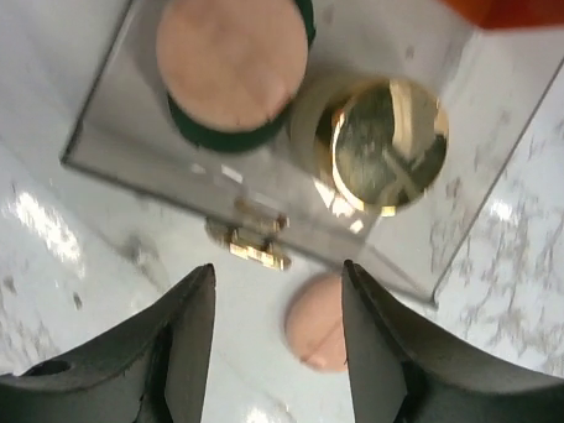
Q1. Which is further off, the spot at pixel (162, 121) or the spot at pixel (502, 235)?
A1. the spot at pixel (502, 235)

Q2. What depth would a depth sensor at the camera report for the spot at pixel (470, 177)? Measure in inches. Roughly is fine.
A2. roughly 11 in

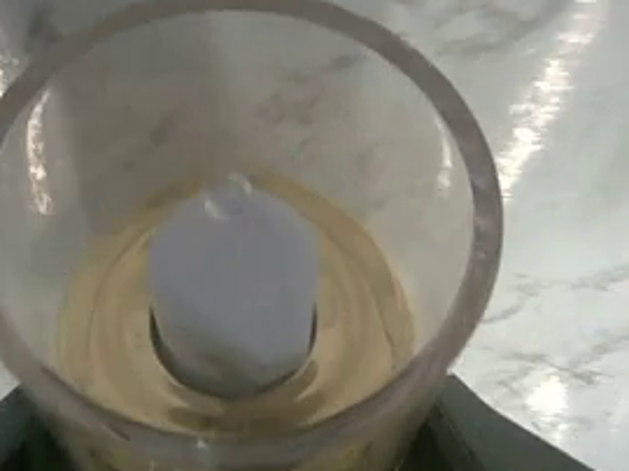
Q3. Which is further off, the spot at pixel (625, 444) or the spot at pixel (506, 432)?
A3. the spot at pixel (625, 444)

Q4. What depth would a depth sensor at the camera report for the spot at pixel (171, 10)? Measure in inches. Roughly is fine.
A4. roughly 4 in

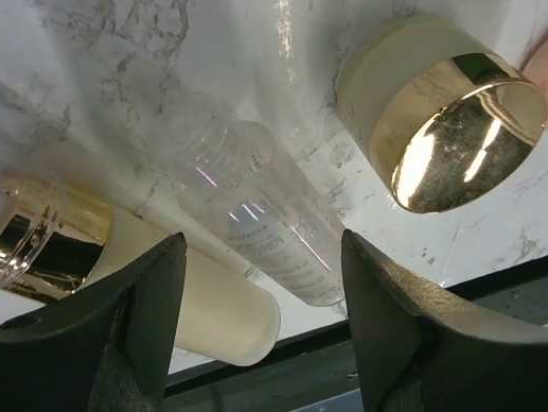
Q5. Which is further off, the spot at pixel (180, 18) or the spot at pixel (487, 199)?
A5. the spot at pixel (487, 199)

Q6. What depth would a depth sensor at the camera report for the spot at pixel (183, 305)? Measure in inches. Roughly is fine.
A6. roughly 7 in

